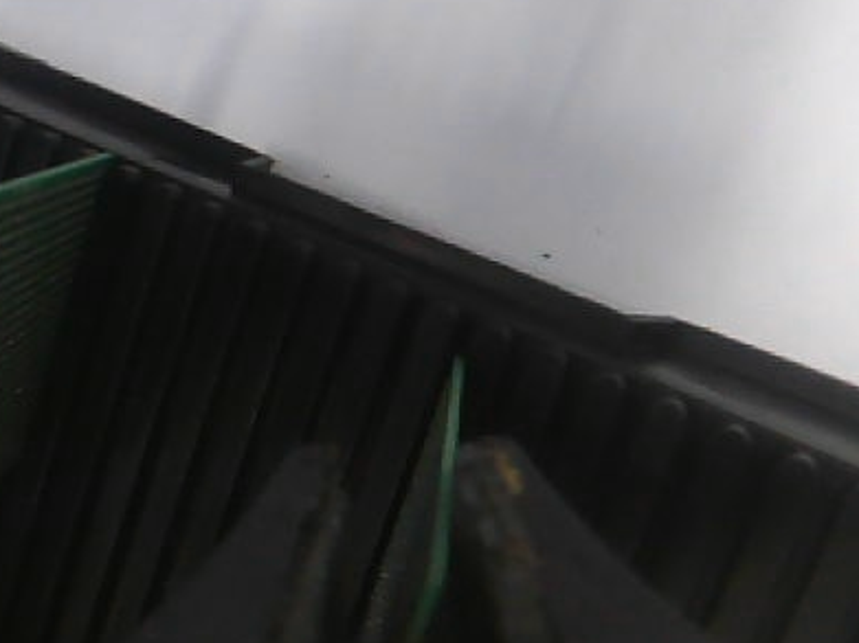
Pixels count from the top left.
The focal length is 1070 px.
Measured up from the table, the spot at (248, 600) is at 122 mm.
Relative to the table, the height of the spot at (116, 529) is 33 mm.
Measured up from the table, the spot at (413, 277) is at 34 mm.
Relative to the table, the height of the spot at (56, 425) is 34 mm.
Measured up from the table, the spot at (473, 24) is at 0 mm.
